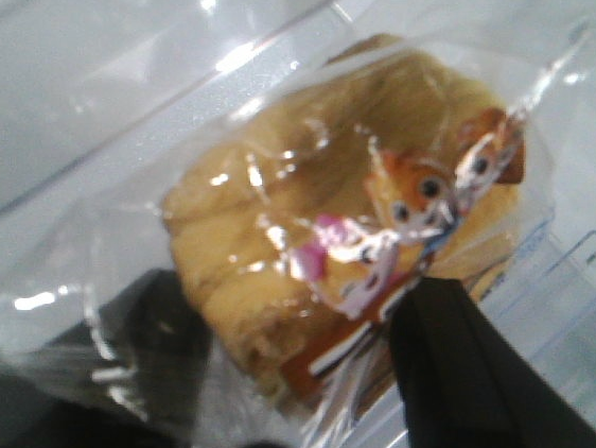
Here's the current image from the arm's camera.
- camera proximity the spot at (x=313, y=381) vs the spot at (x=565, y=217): spot at (x=313, y=381)
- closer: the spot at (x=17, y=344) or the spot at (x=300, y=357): spot at (x=300, y=357)
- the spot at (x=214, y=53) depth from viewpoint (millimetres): 296
